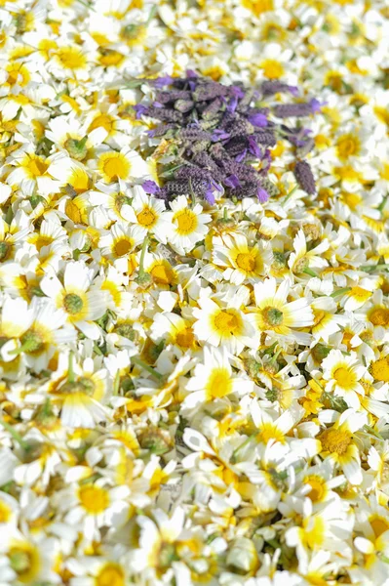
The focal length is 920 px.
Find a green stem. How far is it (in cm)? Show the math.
Position in the image: (142, 257)
Opposite edges: (140, 277), (146, 236)
Size in pixels = √((146 − 140)² + (277 − 236)²) = 41 px
Actual size ≈ 2.6 cm
Depth = focal length × actual size / size in pixels = 920 × 2.6 / 41 = 58.3 cm
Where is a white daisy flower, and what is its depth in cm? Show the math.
Position in the image: (77, 297)
Opposite edges: (63, 272), (99, 334)
Size in pixels = √((99 − 63)² + (334 − 272)²) = 72 px
Actual size ≈ 4.2 cm
Depth = focal length × actual size / size in pixels = 920 × 4.2 / 72 = 53.7 cm
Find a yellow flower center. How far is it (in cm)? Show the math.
Position in the image: (23, 563)
Opposite edges: (17, 546), (30, 582)
Size in pixels = √((30 − 17)² + (582 − 546)²) = 38 px
Actual size ≈ 1.9 cm
Depth = focal length × actual size / size in pixels = 920 × 1.9 / 38 = 46.0 cm
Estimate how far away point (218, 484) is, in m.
0.51
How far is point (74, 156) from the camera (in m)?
0.61
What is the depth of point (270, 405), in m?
0.55
